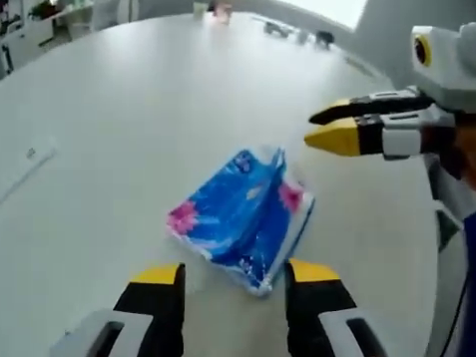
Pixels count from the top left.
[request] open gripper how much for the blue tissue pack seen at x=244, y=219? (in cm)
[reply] 11.1 cm
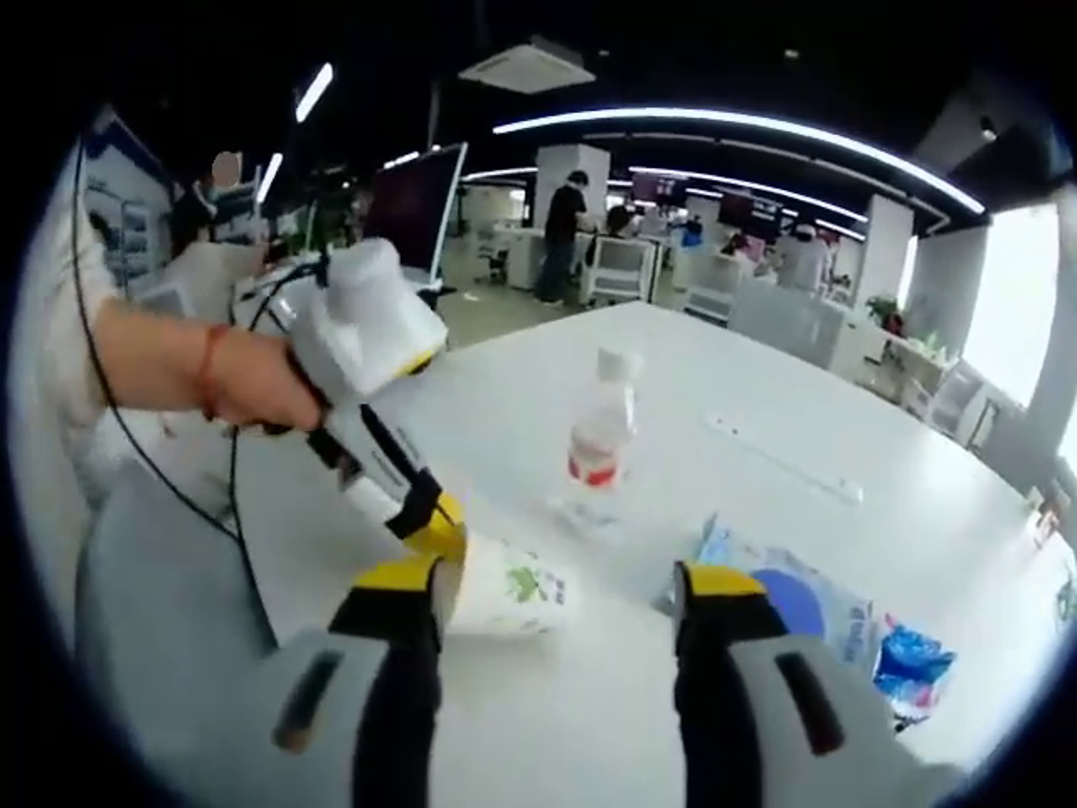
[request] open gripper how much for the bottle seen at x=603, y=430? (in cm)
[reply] 4.6 cm
